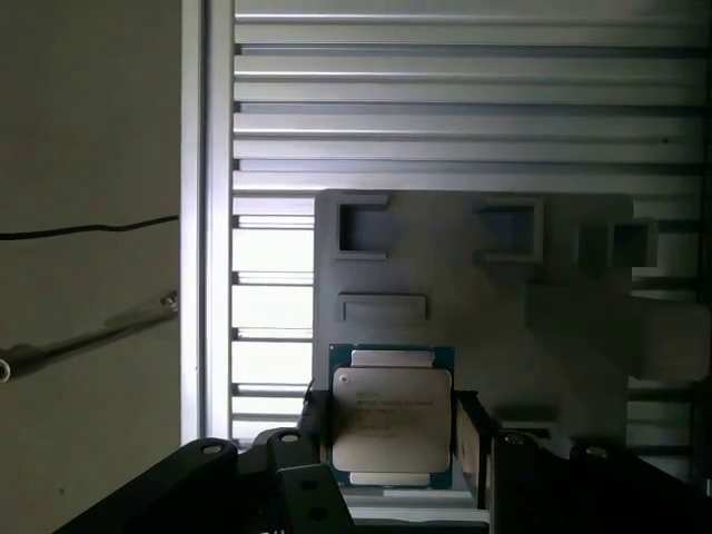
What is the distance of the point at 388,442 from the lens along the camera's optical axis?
6.12 inches

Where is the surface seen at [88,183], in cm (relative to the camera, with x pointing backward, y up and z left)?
(-113.8, 23.3, 70.2)

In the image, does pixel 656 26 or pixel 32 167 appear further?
pixel 32 167

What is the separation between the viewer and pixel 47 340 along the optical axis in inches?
45.37

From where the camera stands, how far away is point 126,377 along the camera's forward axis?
1154 millimetres

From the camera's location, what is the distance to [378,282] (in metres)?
0.300

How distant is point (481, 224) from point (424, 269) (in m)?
0.049

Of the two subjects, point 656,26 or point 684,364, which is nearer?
point 684,364

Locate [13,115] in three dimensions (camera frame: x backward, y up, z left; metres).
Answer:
(-1.134, 0.410, 0.894)

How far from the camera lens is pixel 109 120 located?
3.716ft

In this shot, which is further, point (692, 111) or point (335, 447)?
point (692, 111)

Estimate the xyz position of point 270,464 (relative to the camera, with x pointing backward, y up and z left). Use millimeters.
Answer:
(-108, -47, 21)

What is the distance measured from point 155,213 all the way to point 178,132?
0.736 ft

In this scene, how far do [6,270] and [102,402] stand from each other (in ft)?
1.406

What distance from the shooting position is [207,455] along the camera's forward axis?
0.102 m

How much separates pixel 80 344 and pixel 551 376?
1.635 ft

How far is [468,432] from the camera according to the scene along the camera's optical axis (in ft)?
0.448

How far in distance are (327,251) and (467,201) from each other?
10.1 centimetres

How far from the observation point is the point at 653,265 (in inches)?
10.21

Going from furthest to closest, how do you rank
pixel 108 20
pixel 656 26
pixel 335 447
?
1. pixel 108 20
2. pixel 656 26
3. pixel 335 447

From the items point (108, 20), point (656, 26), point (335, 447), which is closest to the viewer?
point (335, 447)

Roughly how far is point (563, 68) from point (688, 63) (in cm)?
8.4

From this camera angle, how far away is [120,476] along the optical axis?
46.09 inches
